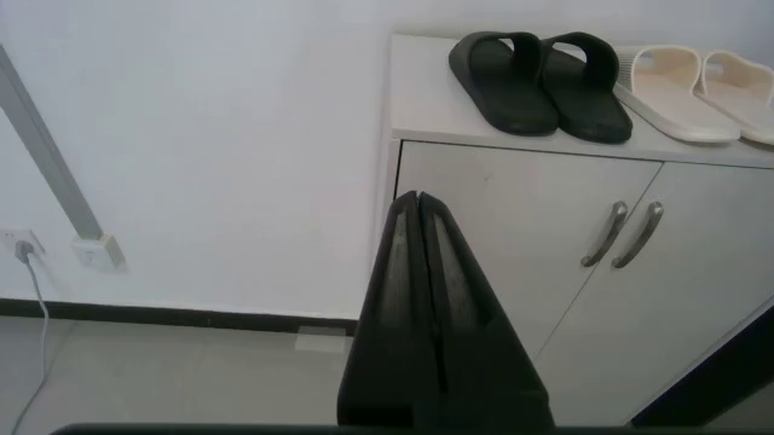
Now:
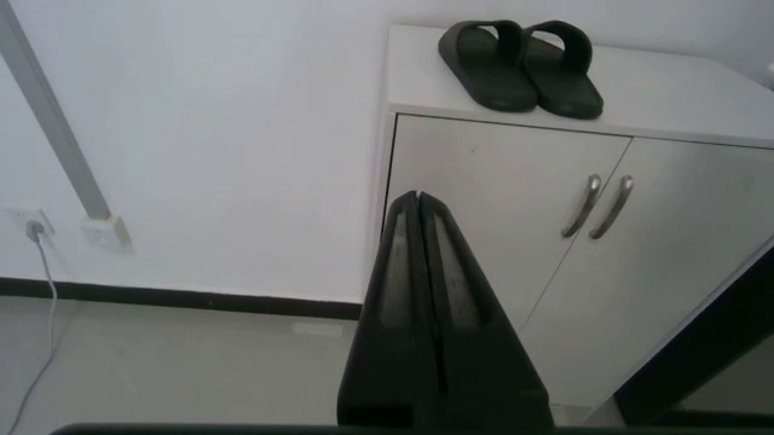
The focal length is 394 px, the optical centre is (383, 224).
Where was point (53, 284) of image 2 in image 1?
[44, 304]
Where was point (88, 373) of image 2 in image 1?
[81, 397]
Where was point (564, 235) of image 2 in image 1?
[584, 263]
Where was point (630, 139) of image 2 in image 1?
[661, 164]
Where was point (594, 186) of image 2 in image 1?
[619, 213]
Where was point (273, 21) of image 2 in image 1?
[268, 32]
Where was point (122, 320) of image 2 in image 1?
[117, 340]
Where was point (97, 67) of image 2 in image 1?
[82, 82]
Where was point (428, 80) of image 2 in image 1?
[437, 99]
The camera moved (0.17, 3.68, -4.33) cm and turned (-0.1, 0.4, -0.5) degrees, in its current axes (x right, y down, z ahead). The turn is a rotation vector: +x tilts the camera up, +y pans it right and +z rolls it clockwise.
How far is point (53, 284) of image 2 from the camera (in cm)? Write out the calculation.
In image 1: (44, 304)
Lens distortion: small
Without the rotation = (44, 304) rotated by (0.1, -0.4, 0.5) degrees = (39, 301)
Shift in y = 301 − 284 = 17 px
Pixels from centre = 301 − 224 = 77 px
Depth = (focal length × move down − pixels from centre × move ahead) ÷ shift = (394 × 3.68 − 77 × (-4.33)) ÷ 17 = (1449.92 − (-333.41)) ÷ 17 = 1783.33 ÷ 17 = 104.9 cm
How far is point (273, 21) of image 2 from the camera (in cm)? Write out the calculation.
In image 1: (268, 32)
Lens distortion: small
Without the rotation = (268, 32) rotated by (0.1, -0.4, 0.5) degrees = (267, 30)
Shift in y = 30 − 21 = 9 px, too small to triangulate
Depth ≈ 64.8 cm
